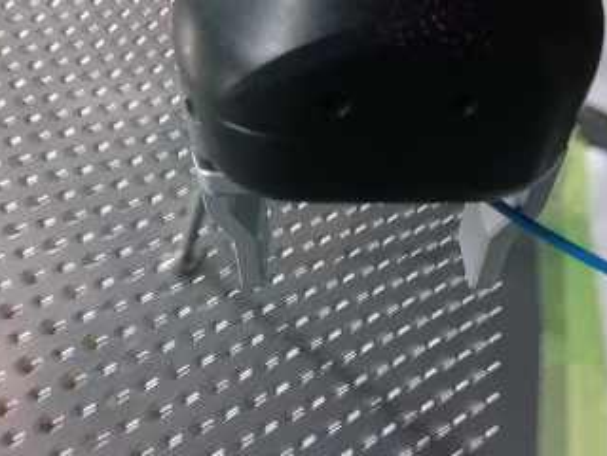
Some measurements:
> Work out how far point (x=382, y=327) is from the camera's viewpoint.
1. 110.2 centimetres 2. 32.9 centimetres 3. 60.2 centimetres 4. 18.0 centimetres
2. 32.9 centimetres
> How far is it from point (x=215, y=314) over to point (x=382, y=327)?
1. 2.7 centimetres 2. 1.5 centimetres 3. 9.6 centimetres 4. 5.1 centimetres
3. 9.6 centimetres
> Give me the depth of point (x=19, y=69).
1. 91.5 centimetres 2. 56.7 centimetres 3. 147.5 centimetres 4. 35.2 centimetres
4. 35.2 centimetres
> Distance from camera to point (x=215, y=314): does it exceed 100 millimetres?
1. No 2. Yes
2. Yes
